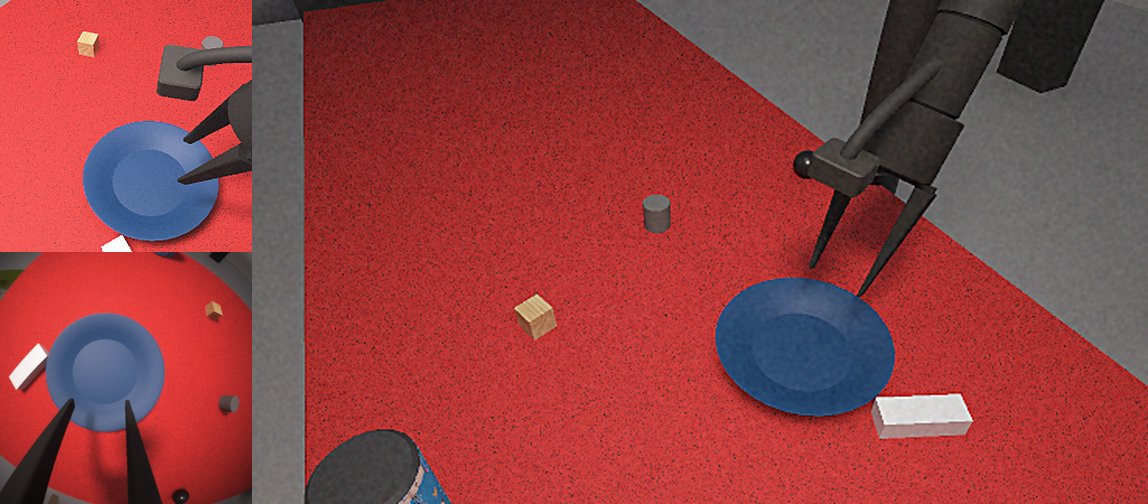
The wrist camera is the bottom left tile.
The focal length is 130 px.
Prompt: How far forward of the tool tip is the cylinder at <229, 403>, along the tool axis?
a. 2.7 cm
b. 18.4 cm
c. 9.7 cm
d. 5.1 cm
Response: d

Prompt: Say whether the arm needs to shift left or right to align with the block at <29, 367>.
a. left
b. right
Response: a

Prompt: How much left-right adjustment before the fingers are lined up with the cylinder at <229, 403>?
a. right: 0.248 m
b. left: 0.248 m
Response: a

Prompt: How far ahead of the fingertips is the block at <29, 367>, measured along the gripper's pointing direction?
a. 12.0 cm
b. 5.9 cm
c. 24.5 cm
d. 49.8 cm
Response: b

